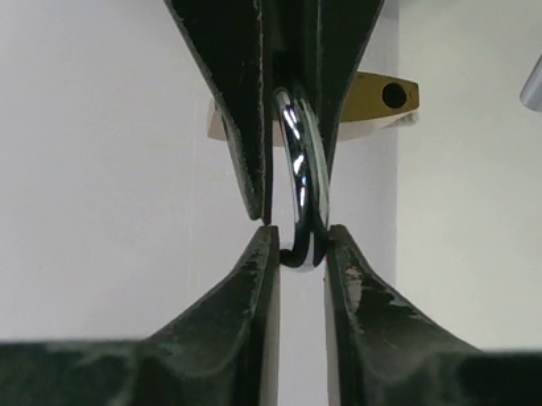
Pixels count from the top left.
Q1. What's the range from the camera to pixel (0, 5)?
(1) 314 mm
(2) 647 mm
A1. (2) 647 mm

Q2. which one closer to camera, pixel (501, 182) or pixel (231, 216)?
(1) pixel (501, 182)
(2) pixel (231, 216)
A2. (1) pixel (501, 182)

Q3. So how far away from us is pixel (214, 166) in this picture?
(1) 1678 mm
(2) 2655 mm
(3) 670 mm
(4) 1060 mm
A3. (3) 670 mm

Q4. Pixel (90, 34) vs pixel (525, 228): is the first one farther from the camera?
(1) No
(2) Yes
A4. (2) Yes

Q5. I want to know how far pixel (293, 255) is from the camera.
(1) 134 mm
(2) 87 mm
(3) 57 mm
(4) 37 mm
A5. (1) 134 mm

